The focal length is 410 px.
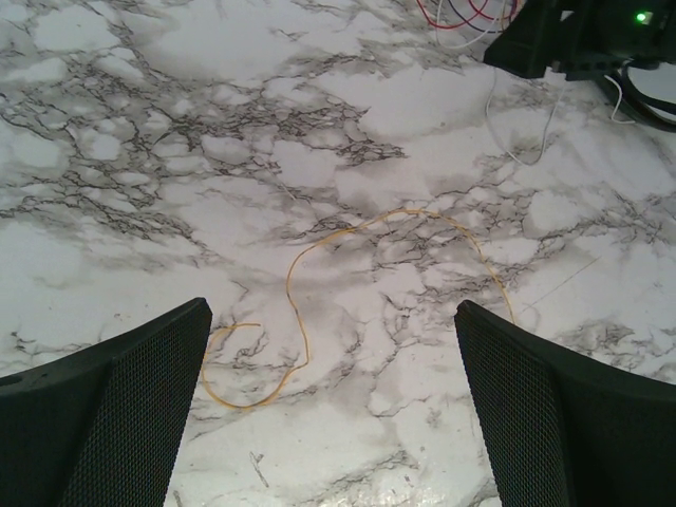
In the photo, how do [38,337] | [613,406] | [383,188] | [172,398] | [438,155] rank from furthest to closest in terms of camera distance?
[438,155] > [383,188] > [38,337] > [172,398] > [613,406]

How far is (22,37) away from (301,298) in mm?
288

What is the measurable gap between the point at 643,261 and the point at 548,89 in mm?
219

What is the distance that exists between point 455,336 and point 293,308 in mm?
150

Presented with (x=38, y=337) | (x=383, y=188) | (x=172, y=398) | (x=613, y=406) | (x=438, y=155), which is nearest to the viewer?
(x=613, y=406)

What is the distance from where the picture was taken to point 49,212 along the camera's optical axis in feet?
0.961

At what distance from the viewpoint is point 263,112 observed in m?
0.354

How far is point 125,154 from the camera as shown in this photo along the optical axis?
1.032ft

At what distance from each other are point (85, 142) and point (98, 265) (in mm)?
95

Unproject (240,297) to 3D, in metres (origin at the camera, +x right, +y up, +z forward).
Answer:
(-0.076, -0.033, 0.322)

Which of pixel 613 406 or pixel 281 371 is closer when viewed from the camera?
pixel 613 406

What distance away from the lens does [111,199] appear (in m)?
0.307

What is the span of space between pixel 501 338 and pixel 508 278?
12.39 inches

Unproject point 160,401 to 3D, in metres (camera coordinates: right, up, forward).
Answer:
(-0.047, -0.039, 0.108)

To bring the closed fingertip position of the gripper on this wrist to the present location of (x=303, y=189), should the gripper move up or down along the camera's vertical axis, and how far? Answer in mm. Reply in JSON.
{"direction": "up", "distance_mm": 73}

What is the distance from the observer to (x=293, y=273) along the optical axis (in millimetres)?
338

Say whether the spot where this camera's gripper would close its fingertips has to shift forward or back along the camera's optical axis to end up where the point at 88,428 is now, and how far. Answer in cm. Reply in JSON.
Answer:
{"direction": "back", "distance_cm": 7.2}

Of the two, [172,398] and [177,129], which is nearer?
[172,398]

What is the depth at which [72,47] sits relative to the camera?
0.317 m

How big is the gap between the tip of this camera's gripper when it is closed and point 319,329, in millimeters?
191

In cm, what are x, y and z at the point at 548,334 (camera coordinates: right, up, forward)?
(20.6, -7.8, 40.1)

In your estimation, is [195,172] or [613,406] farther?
[195,172]

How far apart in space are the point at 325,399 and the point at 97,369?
0.865 feet

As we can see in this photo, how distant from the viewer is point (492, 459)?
0.115m

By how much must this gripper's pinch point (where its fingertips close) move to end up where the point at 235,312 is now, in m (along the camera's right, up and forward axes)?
(-0.073, -0.026, 0.169)

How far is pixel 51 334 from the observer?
28.1 cm

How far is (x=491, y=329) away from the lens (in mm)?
116
